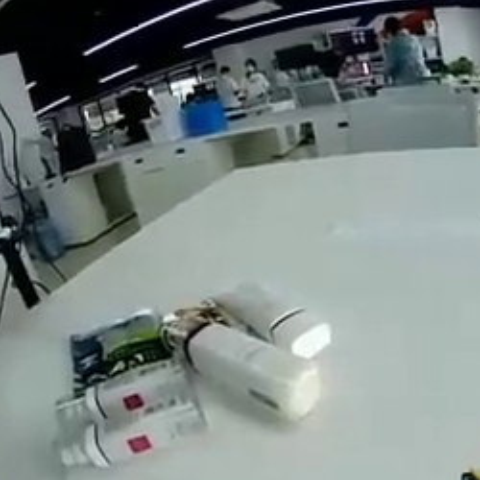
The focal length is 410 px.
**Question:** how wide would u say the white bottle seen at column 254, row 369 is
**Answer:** 4 centimetres

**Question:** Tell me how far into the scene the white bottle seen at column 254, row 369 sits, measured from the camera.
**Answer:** 29 centimetres

